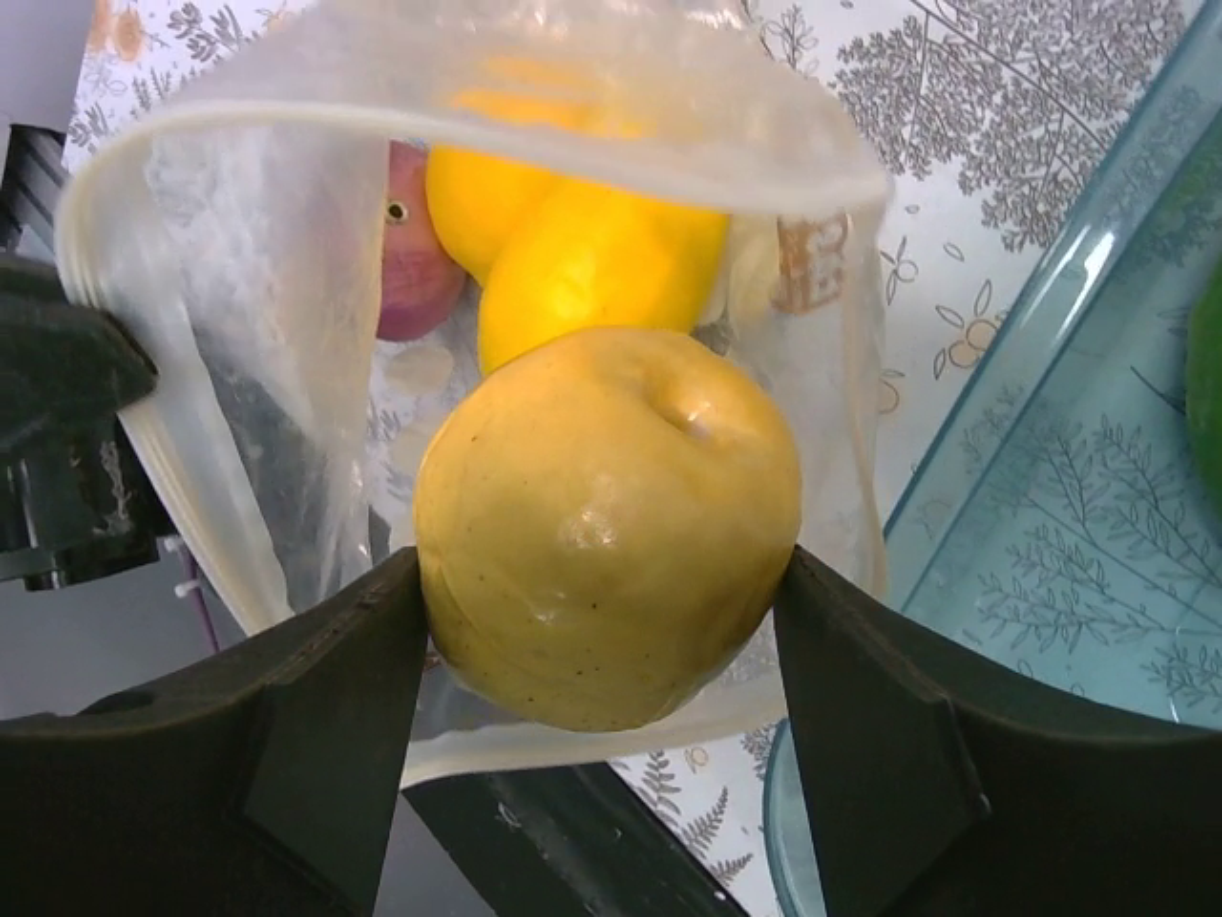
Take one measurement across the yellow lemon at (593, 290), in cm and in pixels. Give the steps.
True span ≈ 6.5 cm
Endpoints: (493, 266), (699, 316)
Apparent span = √((699 − 493)² + (316 − 266)²) = 212 px
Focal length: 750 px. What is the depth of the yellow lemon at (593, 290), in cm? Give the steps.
Depth = focal length × true span ÷ apparent span = 750 × 6.5 ÷ 212 = 23.0 cm
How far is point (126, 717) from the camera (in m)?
0.066
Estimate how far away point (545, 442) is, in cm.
11.5
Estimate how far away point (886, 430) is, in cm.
25.3
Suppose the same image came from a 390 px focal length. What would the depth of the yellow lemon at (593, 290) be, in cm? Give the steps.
Depth = focal length × true span ÷ apparent span = 390 × 6.5 ÷ 212 = 12.0 cm
